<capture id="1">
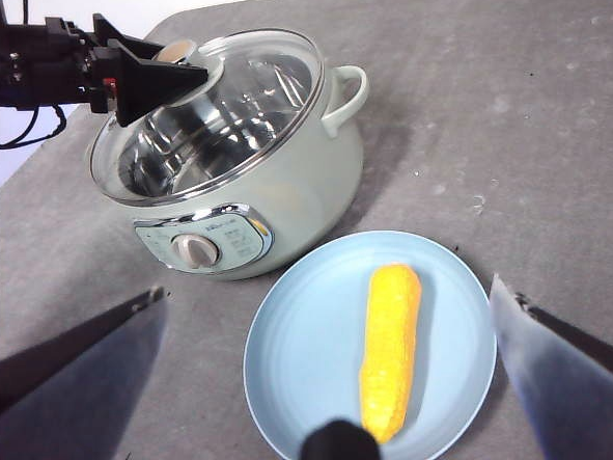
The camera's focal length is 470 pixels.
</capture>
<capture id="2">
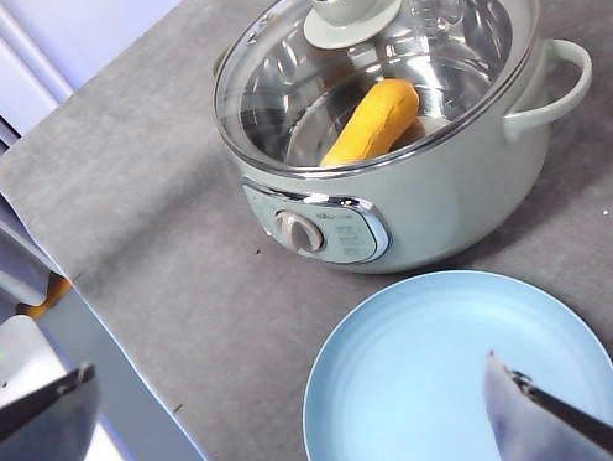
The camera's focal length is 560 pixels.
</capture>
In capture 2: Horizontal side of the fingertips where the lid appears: right
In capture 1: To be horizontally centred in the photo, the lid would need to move right.
